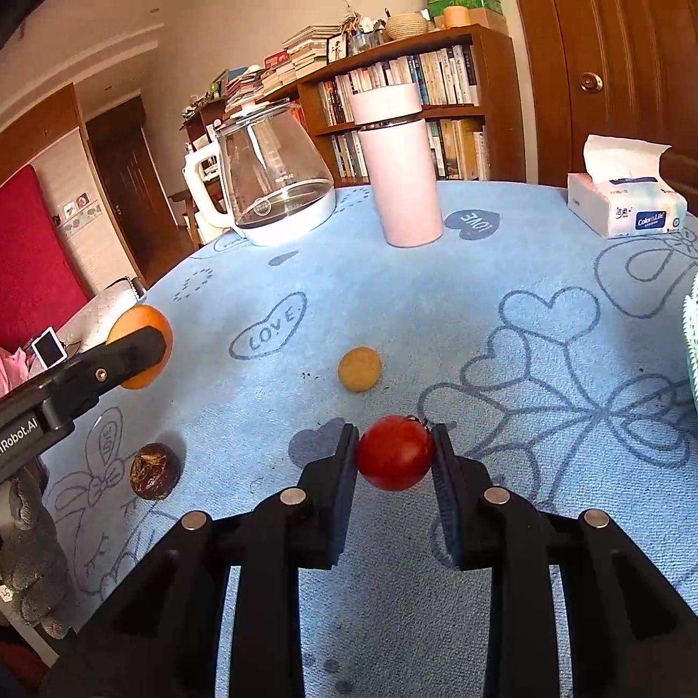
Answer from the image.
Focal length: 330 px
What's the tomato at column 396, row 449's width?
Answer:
roughly 3 cm
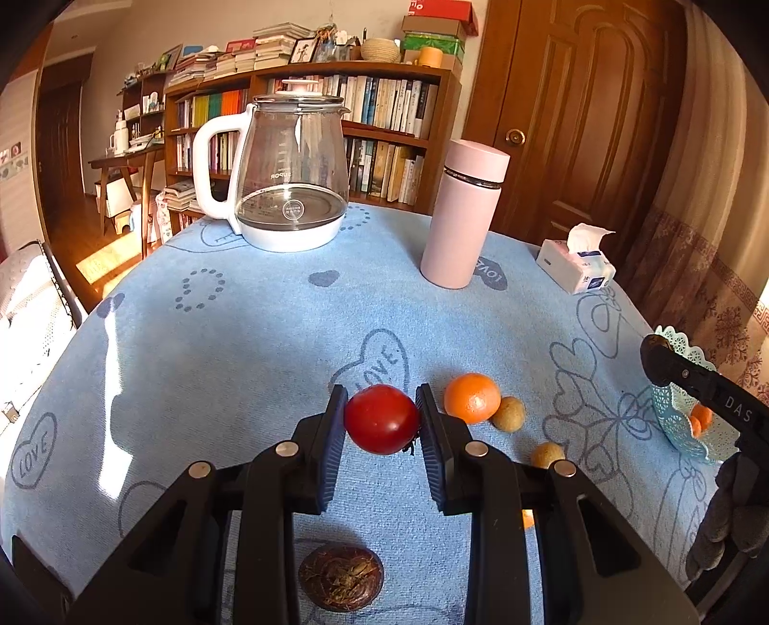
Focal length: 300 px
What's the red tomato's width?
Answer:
roughly 3 cm
